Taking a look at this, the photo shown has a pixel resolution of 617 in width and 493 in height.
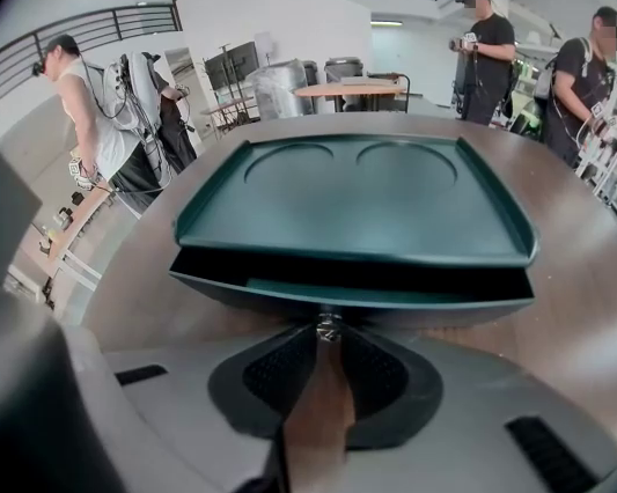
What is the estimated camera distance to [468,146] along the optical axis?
11.0 cm

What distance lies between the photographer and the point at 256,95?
188.1 centimetres

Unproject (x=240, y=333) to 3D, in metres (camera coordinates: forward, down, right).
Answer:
(0.144, 0.077, -0.061)

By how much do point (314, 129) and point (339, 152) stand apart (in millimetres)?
326

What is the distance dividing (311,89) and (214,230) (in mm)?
1761

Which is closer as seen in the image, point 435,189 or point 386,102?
point 435,189

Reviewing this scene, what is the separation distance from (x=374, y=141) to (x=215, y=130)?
17.240 ft

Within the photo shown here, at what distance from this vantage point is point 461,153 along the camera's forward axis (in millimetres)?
119

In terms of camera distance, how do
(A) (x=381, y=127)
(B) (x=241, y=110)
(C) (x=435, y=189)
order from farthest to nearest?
(B) (x=241, y=110)
(A) (x=381, y=127)
(C) (x=435, y=189)

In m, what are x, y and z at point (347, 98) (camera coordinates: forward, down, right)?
(1.729, -1.842, 0.452)

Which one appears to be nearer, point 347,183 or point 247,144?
point 347,183

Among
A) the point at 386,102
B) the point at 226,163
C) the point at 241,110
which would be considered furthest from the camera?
the point at 241,110

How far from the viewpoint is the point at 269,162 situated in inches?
6.27

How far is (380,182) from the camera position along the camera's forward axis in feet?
0.38

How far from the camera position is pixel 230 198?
0.450ft

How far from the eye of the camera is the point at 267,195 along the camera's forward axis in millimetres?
131

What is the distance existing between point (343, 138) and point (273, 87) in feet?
8.28

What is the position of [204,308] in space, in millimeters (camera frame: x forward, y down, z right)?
(165, 64, -107)

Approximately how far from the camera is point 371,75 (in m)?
1.90

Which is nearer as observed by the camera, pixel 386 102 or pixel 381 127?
pixel 381 127

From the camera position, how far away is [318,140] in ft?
0.54

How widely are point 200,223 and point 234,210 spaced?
0.097ft

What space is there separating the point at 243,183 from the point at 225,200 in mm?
23
